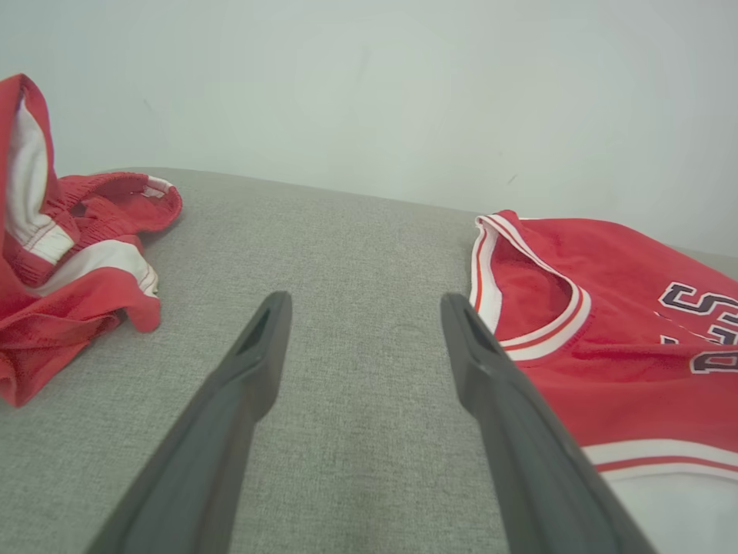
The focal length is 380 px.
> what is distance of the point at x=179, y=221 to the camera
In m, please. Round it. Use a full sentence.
The point at x=179, y=221 appears at a camera distance of 0.32 m.
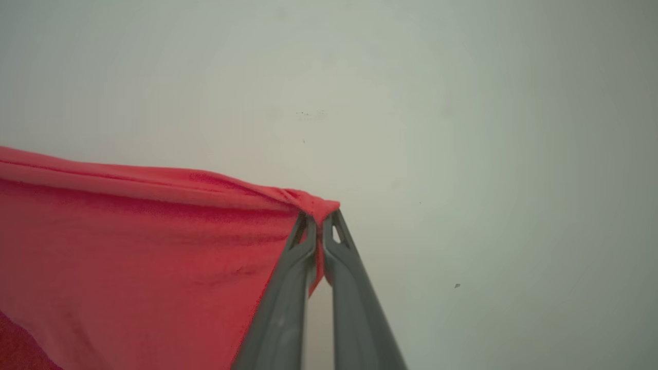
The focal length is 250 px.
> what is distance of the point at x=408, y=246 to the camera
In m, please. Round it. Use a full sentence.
The point at x=408, y=246 appears at a camera distance of 0.28 m.
